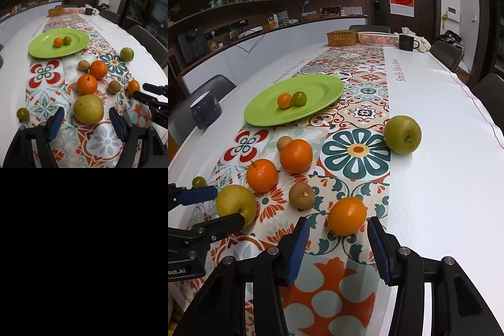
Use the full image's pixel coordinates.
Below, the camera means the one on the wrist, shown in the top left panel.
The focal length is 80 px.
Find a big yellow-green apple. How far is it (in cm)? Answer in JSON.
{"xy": [88, 109], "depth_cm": 10.3}
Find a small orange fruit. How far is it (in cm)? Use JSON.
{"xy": [58, 42], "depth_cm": 20.2}
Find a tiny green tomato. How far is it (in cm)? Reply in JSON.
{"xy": [23, 114], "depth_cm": 10.3}
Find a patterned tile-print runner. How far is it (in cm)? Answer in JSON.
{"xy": [46, 90], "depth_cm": 15.4}
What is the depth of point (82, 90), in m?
0.139
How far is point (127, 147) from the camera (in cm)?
4.4
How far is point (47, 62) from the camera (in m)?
0.192
